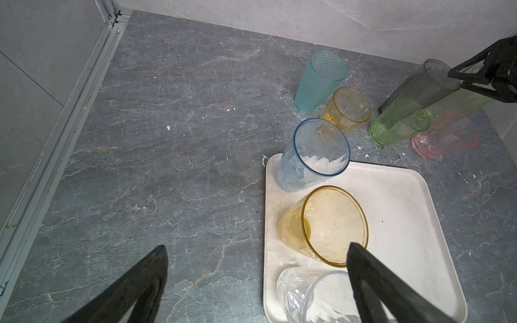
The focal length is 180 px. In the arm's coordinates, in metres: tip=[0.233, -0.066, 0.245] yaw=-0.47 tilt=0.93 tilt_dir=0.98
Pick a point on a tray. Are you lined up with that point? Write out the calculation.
Tray: at (390, 191)
Going straight down, the gripper lands at: (232, 251)
Offset right in the picture ≈ 0.345 m
Offset up in the picture ≈ 0.109 m
Picture right, in the arm's axes = (cos(yaw), sin(yaw)) = (cos(-0.47), sin(-0.47)) = (0.892, -0.453)
Picture up, in the arm's axes = (-sin(yaw), cos(yaw)) = (0.453, 0.892)
Move = offset right × picture right + offset up × picture up = 0.345 × (0.892, -0.453) + 0.109 × (0.453, 0.892) = (0.357, -0.059) m
Target = tip + move = (0.233, -0.066) + (0.357, -0.059) = (0.590, -0.125) m
Length of the move = √(0.357² + (-0.059)²) = 0.362 m
Lined up (within 0.02 m)? 0.362 ≥ 0.02, so no
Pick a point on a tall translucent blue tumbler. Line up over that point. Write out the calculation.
Tall translucent blue tumbler: at (325, 71)
Going straight down, the gripper lands at: (232, 251)
Offset right in the picture ≈ 0.169 m
Offset up in the picture ≈ 0.311 m
Picture right, in the arm's axes = (cos(yaw), sin(yaw)) = (cos(-0.47), sin(-0.47)) = (0.892, -0.453)
Picture up, in the arm's axes = (-sin(yaw), cos(yaw)) = (0.453, 0.892)
Move = offset right × picture right + offset up × picture up = 0.169 × (0.892, -0.453) + 0.311 × (0.453, 0.892) = (0.292, 0.201) m
Target = tip + move = (0.233, -0.066) + (0.292, 0.201) = (0.525, 0.135) m
Length of the move = √(0.292² + 0.201²) = 0.354 m
Already lined up (within 0.02 m)? 0.354 ≥ 0.02, so no
